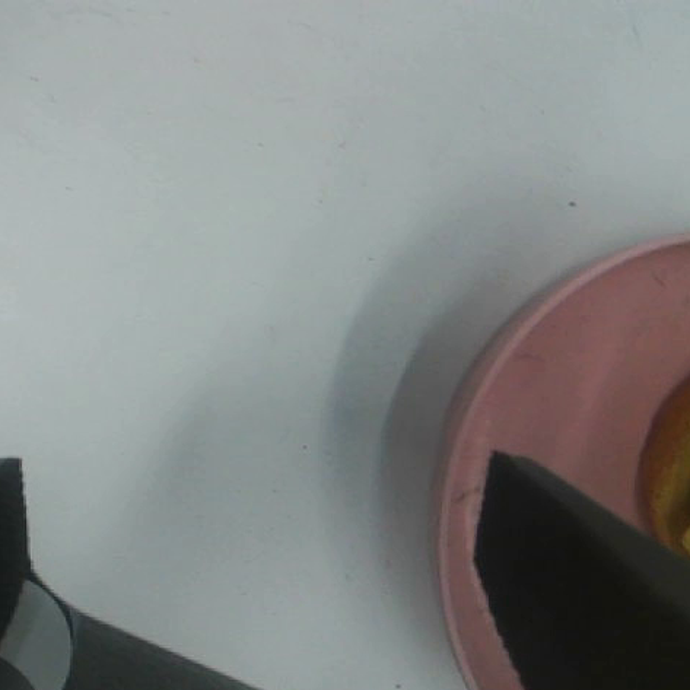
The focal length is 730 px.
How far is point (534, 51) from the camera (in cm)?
27.7
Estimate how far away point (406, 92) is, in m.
0.269
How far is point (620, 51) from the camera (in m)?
0.282
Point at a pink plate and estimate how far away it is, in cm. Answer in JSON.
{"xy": [544, 423], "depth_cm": 27.1}
